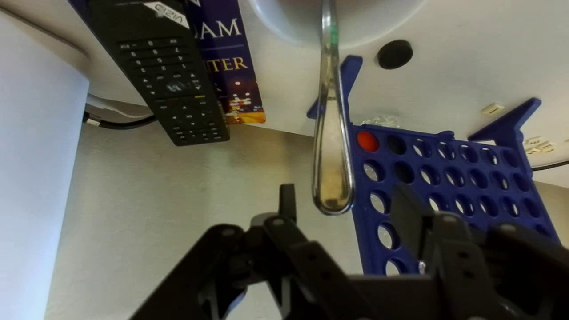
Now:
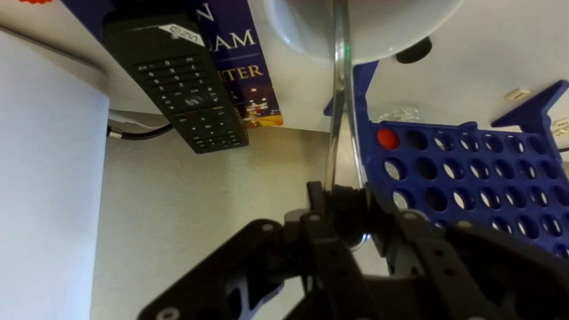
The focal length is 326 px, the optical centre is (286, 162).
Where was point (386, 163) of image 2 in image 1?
[365, 165]
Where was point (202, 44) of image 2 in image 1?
[187, 27]
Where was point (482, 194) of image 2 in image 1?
[456, 200]
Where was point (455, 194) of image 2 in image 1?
[430, 199]
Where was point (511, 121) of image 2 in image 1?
[487, 136]
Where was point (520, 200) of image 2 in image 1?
[493, 209]
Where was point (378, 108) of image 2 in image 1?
[360, 114]
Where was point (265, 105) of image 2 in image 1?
[248, 100]
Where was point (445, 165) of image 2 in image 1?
[422, 171]
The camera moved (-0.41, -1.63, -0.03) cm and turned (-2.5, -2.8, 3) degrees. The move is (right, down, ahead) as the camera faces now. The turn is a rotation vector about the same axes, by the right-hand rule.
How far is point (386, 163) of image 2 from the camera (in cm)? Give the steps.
Same point in image 1: (365, 165)
Lens distortion: small
Corrected for the turn = (365, 165) rotated by (2.5, 2.8, -3) degrees = (382, 146)
Disparity in y = 146 - 163 = -17 px
Pixels from centre = 146 - 162 = -16 px
Depth = (focal length × move down - pixels from centre × move ahead) / disparity = (326 × (-1.63) - (-16) × (-0.03)) / (-17) = (-531.38 - 0.48) / (-17) = -531.86 / (-17) = 31.3 cm
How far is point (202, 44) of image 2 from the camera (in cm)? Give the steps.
Same point in image 1: (187, 27)
Lens distortion: small
Corrected for the turn = (187, 27) rotated by (2.5, 2.8, -3) degrees = (195, 17)
Disparity in y = 17 - 44 = -27 px
Pixels from centre = 17 - 162 = -145 px
Depth = (focal length × move down - pixels from centre × move ahead) / disparity = (326 × (-1.63) - (-145) × (-0.03)) / (-27) = (-531.38 - 4.35) / (-27) = -535.73 / (-27) = 19.8 cm
